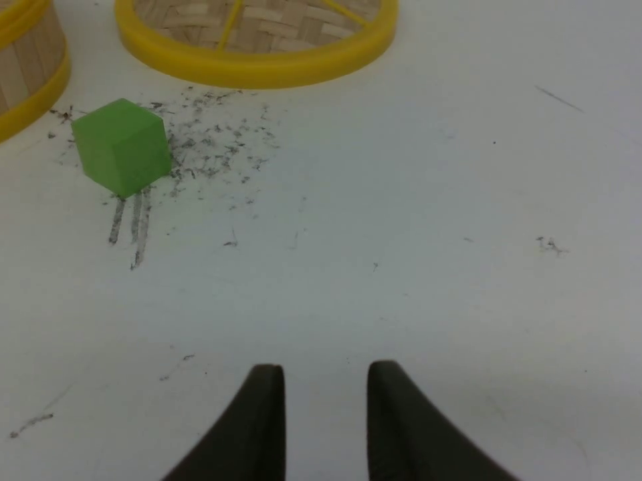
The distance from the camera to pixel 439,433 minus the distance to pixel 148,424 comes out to -14.2cm.
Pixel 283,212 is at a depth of 32.3cm.
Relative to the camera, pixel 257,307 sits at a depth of 27.4cm.
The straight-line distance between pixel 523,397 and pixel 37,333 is 20.5cm.
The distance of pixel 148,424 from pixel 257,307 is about 7.1cm.
